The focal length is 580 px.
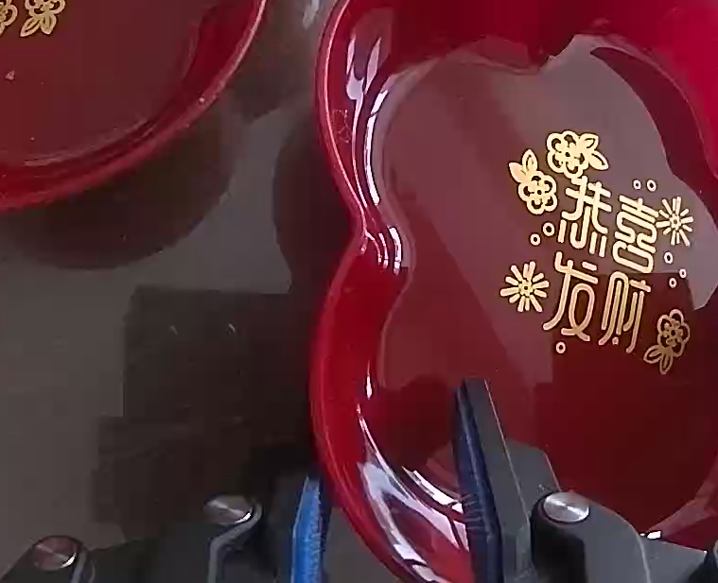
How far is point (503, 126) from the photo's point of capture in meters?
0.141

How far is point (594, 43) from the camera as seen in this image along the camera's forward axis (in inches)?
5.92

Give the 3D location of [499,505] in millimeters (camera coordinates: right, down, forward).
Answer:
(20, 32, 81)

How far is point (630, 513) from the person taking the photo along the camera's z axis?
13.7 centimetres

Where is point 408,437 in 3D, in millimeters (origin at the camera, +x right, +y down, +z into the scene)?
(11, 33, 128)

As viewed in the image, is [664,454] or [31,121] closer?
[31,121]

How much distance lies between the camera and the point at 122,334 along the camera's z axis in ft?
0.405

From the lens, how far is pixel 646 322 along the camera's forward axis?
146mm

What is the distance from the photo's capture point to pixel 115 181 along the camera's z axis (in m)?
0.126

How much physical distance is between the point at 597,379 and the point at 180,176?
11.5 cm

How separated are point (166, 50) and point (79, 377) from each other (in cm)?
7.8

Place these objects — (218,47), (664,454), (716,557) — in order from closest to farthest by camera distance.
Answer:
(716,557)
(218,47)
(664,454)

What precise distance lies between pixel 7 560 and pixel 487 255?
0.140 m

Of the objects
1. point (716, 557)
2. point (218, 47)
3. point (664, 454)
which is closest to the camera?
point (716, 557)

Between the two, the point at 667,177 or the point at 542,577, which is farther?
the point at 667,177

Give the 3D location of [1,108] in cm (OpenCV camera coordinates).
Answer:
(-8.5, -4.1, 11.4)

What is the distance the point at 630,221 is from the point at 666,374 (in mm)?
44

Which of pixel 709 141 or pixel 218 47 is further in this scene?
pixel 709 141

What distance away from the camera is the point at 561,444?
5.36 inches

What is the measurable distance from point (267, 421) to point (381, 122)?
75 millimetres

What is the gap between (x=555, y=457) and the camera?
13.5 centimetres

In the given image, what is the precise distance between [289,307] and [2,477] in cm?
8.2

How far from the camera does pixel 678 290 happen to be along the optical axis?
14.9 centimetres
